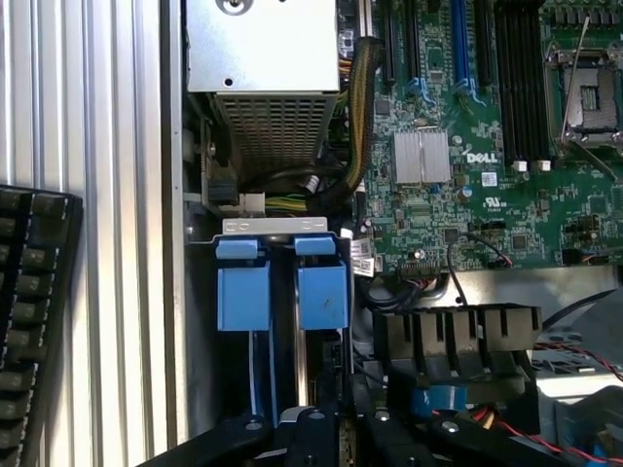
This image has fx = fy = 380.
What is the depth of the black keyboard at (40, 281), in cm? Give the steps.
True size ~ 18.4 cm
Opposite edges: (40, 191), (40, 438)
Size in the image = 438 - 191 = 247 px
Distance from the camera = focal length * true size / size in the image = 380 * 18.4 / 247 = 28.3 cm
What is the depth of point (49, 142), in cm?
30.9
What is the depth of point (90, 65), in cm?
31.6
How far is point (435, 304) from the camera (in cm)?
31.3
